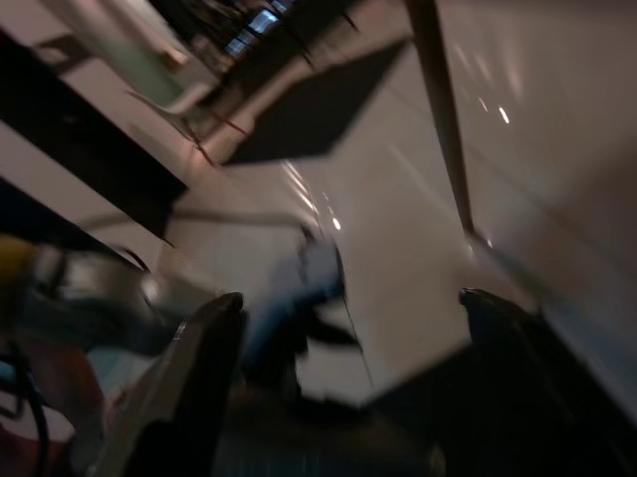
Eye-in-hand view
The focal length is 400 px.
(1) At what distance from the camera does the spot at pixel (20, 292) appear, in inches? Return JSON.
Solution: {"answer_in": 10.4}
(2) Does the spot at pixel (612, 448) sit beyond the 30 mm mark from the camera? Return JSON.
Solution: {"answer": true}
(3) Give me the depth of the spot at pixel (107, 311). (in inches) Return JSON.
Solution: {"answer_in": 11.2}
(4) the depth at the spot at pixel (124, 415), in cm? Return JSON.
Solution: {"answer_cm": 7.3}
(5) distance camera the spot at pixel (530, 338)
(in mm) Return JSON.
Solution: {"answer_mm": 82}
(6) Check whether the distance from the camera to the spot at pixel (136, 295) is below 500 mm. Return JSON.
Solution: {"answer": true}
